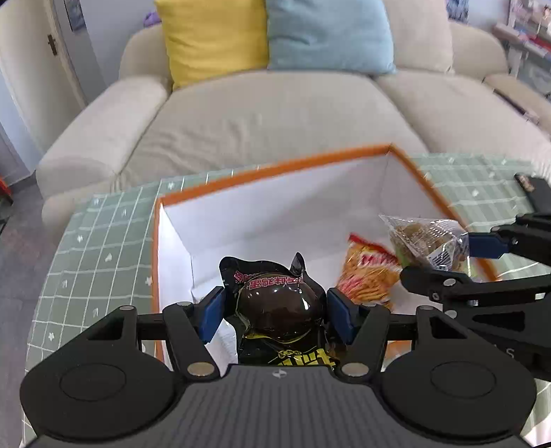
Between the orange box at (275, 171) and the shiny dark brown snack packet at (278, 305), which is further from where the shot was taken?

The more distant is the orange box.

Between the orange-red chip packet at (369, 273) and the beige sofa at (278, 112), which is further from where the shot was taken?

The more distant is the beige sofa.

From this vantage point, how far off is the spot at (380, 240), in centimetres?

Somewhere near 33.2 cm.

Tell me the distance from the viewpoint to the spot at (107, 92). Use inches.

Roughly 28.8 in from the viewpoint.

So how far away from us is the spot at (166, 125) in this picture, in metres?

It's roughly 0.605 m from the lens.

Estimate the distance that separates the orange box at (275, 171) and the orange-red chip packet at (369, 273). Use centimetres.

Around 14.9 cm, point to point.

